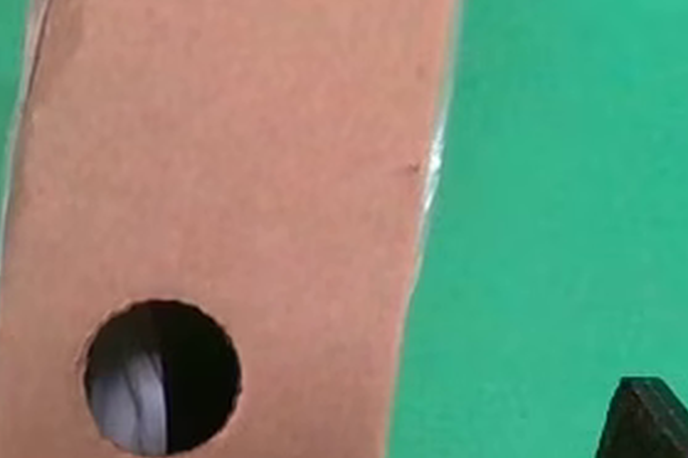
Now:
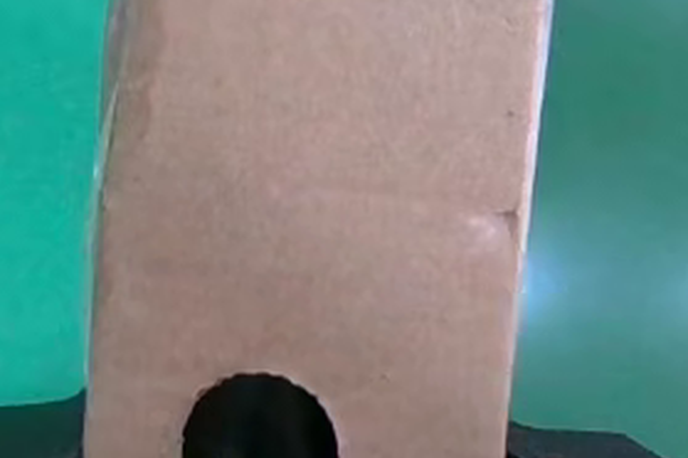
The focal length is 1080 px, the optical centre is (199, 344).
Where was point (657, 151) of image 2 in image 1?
out of view
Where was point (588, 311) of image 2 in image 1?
out of view
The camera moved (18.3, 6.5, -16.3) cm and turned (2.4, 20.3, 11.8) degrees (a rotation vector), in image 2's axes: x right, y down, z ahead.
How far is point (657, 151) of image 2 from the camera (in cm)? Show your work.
In image 1: out of view, so can't triangulate
Depth ≈ 78.8 cm
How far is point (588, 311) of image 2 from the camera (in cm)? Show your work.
In image 1: out of view, so can't triangulate
Depth ≈ 77.5 cm
